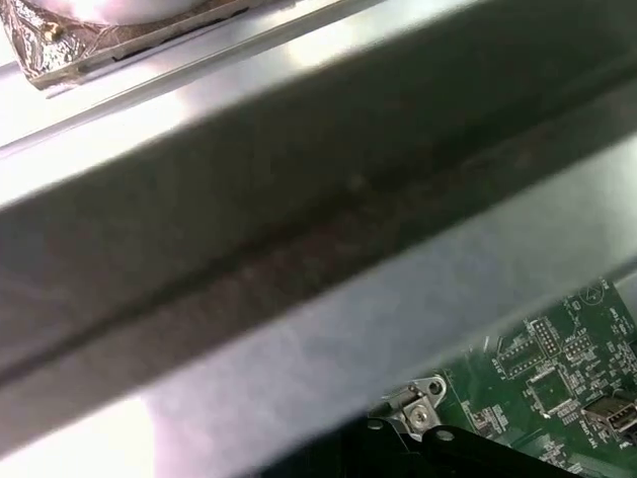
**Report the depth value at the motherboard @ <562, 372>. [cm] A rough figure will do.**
18 cm

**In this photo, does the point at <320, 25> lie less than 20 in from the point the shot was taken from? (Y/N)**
Y

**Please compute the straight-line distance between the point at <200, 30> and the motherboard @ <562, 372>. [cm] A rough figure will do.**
24 cm

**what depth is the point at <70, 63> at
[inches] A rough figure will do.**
8 in

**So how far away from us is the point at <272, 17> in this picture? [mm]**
215 mm

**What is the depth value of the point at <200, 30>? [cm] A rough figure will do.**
21 cm

